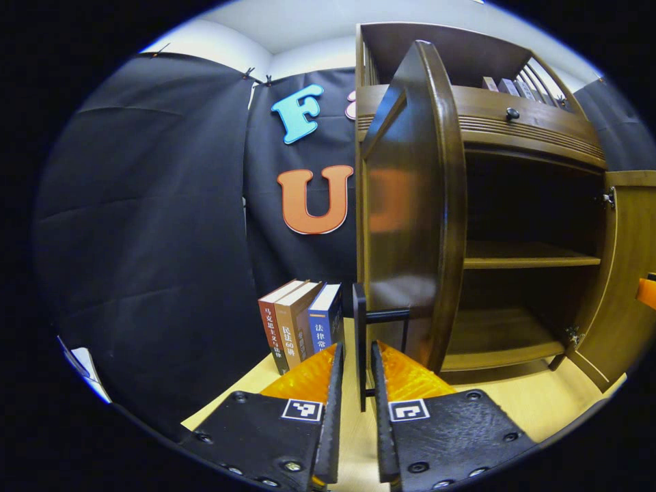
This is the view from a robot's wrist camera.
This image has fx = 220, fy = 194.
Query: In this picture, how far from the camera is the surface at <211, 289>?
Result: ~27.1 in
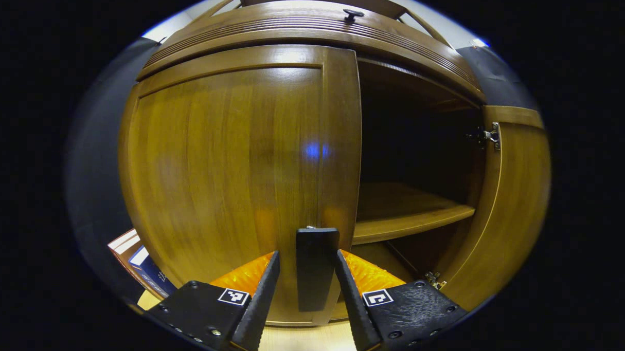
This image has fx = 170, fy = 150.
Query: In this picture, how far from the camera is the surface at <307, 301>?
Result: ~5.2 in
